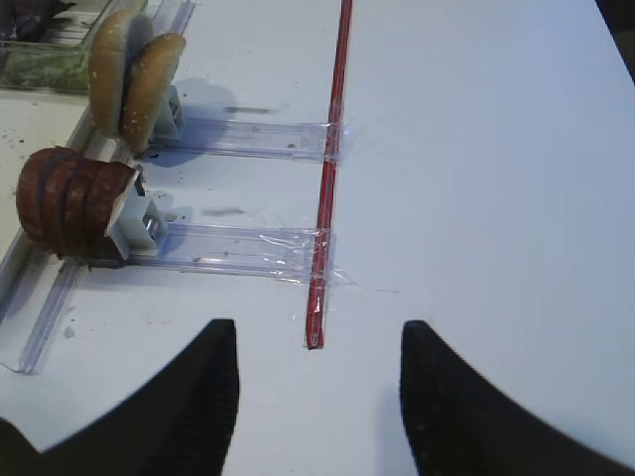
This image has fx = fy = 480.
range to the patties at [69, 204] = 28.5 cm
the patties at [69, 204] offset left or right = Left 14.5 cm
